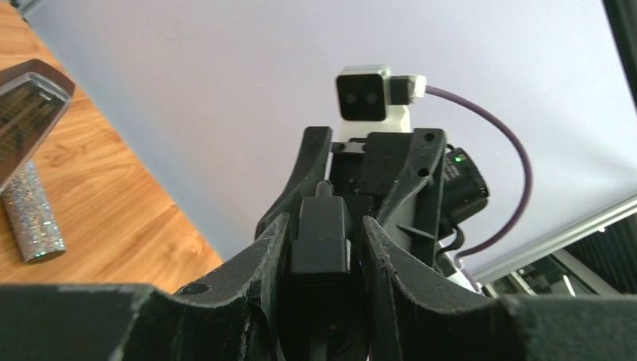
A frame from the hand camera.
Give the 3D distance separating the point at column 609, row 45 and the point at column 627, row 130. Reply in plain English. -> A straight line from the point at column 609, row 45 to the point at column 627, row 130 would be 7.6 inches long.
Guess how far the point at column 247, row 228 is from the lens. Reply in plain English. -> Relative to the camera, the point at column 247, row 228 sits at a depth of 32.2 inches.
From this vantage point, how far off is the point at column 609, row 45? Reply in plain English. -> The distance between the lens and the point at column 609, row 45 is 26.3 inches.
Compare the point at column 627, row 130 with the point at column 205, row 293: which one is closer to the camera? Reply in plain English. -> The nearer to the camera, of the point at column 627, row 130 and the point at column 205, row 293, is the point at column 205, row 293.
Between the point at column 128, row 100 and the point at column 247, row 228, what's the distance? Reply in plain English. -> From the point at column 128, row 100 to the point at column 247, row 228 it is 14.8 inches.
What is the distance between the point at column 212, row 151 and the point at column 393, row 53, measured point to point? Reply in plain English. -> The distance separating the point at column 212, row 151 and the point at column 393, row 53 is roughly 17.0 inches.
